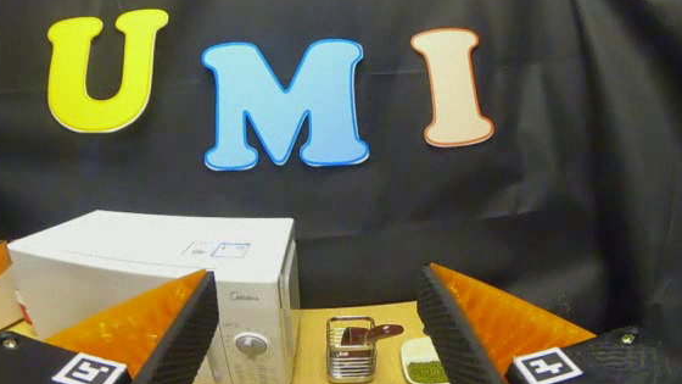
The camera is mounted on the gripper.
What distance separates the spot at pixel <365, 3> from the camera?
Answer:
Depth: 77.9 centimetres.
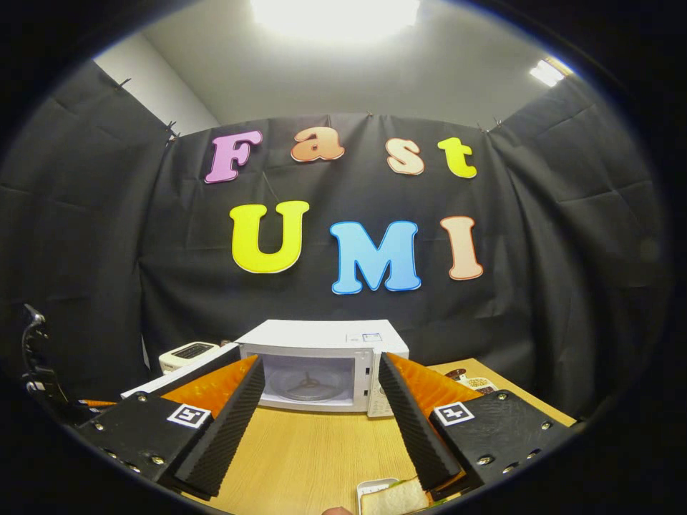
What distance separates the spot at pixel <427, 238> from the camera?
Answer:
Depth: 89.1 centimetres.
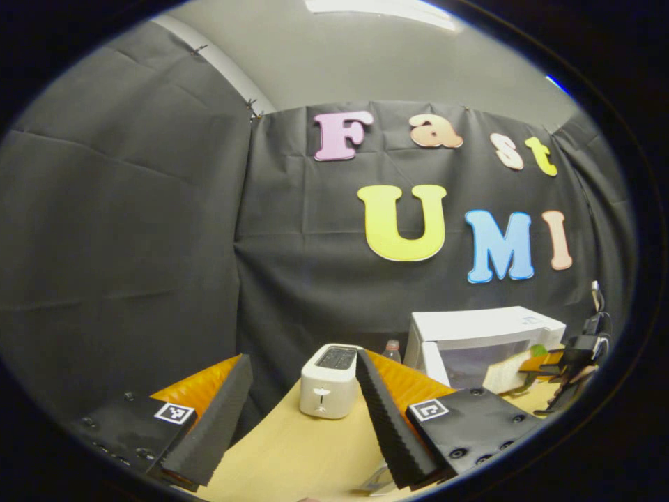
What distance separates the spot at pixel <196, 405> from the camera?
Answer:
Depth: 6.4 centimetres.
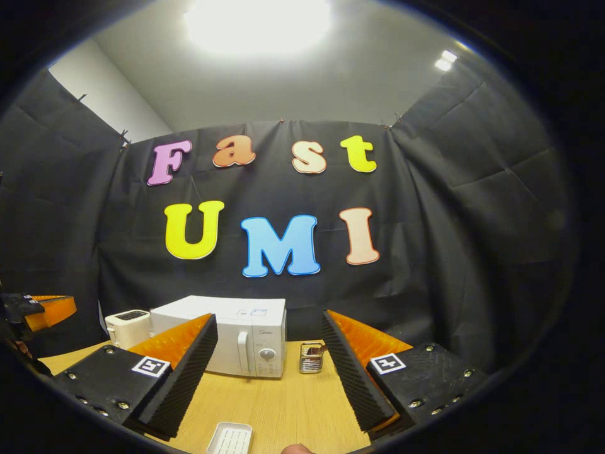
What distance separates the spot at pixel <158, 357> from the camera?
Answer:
Depth: 6.3 centimetres.
